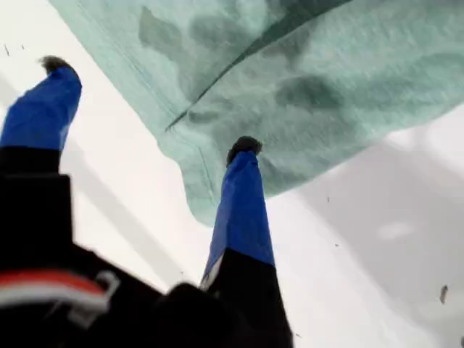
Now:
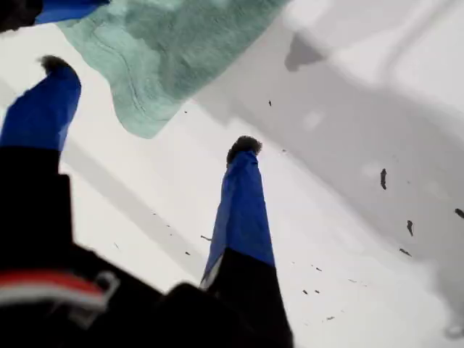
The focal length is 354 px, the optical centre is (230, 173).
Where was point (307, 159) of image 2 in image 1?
[352, 254]
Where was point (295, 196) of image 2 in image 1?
[333, 282]
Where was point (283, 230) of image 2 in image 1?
[315, 309]
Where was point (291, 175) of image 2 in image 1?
[333, 264]
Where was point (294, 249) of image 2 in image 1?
[323, 328]
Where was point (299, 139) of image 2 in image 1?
[347, 237]
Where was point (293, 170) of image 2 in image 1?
[336, 261]
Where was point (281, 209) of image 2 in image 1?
[317, 291]
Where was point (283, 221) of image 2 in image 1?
[316, 301]
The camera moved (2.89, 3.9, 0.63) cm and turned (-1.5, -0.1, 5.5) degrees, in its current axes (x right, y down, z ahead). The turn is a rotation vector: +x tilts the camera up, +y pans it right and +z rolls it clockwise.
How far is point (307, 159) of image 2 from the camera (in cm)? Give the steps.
Same point in image 1: (352, 254)
Lens distortion: small
Corrected for the turn = (352, 254) rotated by (1.5, 0.1, -5.5) degrees = (359, 232)
Parallax in y = 232 - 159 = 73 px
Pixels from centre = 232 - 173 = 59 px
Depth = (focal length * move down - pixels from centre * move ahead) / parallax = (354 * 3.9 - 59 * 0.63) / 73 = (1380.6 - 37.17) / 73 = 1343.43 / 73 = 18.4 cm
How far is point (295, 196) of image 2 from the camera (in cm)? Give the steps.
Same point in image 1: (333, 282)
Lens distortion: small
Corrected for the turn = (333, 282) rotated by (1.5, 0.1, -5.5) degrees = (342, 262)
Parallax in y = 262 - 196 = 66 px
Pixels from centre = 262 - 173 = 89 px
Depth = (focal length * move down - pixels from centre * move ahead) / parallax = (354 * 3.9 - 89 * 0.63) / 66 = (1380.6 - 56.07) / 66 = 1324.53 / 66 = 20.1 cm
